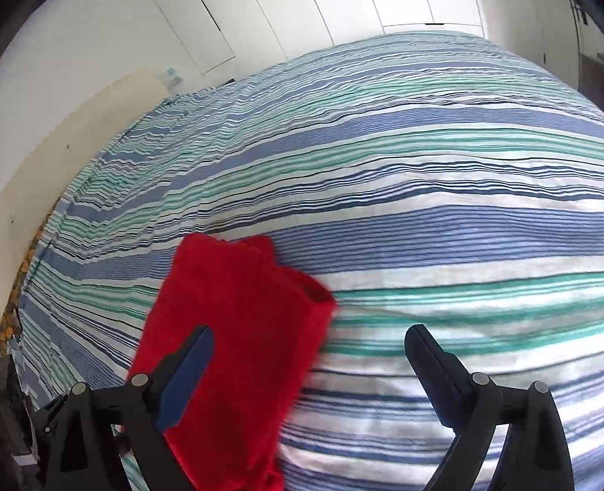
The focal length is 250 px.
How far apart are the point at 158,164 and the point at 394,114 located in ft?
2.21

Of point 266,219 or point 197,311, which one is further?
point 266,219

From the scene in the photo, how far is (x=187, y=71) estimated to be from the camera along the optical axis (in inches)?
58.37

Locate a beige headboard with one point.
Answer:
(64, 151)

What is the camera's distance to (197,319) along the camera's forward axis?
0.587 feet

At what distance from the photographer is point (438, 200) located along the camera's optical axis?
7.00 inches

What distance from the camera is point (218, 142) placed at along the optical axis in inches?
20.53

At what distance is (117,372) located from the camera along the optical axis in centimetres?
22.0

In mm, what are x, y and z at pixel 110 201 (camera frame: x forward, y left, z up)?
(627, 633, 151)

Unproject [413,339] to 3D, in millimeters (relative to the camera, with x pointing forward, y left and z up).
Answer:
(91, -47, -39)

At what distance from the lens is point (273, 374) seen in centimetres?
14.2

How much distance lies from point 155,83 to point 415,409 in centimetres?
175.6

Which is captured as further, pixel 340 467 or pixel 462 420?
pixel 340 467

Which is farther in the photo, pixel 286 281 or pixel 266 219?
pixel 266 219

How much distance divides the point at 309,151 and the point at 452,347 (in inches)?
10.86

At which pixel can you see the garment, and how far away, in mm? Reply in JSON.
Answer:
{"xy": [240, 343], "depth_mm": 159}

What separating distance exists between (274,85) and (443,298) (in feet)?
2.70

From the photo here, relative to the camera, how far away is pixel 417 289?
0.14 metres

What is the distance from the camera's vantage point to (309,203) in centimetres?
24.2
